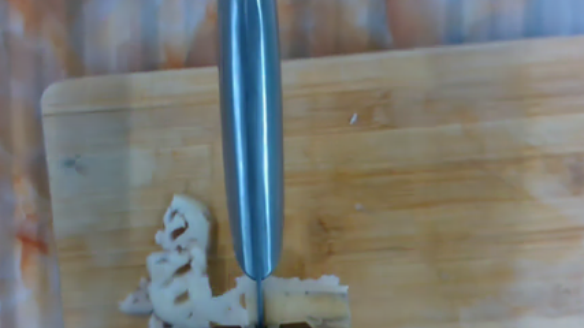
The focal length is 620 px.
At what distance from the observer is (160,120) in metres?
0.314

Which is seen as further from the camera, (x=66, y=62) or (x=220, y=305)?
(x=66, y=62)

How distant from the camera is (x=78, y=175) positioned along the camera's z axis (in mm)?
315

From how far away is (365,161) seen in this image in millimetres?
315

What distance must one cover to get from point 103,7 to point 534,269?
262 millimetres

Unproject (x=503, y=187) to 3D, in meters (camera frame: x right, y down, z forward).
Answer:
(0.106, 0.012, 0.315)

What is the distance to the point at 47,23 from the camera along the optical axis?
328 mm

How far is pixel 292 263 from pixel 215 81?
0.101 metres

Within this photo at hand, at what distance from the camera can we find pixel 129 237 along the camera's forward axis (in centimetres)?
31.7

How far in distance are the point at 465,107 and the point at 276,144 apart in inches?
7.01

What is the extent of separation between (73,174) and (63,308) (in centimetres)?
7.1

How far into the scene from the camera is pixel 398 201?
316mm

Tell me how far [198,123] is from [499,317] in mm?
182

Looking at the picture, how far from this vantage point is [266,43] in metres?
0.155

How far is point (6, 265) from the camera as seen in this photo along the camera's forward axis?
33.4 cm

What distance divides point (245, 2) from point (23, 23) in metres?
0.222

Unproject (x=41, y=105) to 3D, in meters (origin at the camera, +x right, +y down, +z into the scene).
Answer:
(-0.128, -0.030, 0.313)

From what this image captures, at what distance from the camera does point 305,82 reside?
1.026ft

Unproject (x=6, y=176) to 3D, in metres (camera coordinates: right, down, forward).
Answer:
(-0.156, 0.007, 0.332)

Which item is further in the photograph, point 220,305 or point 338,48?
point 338,48
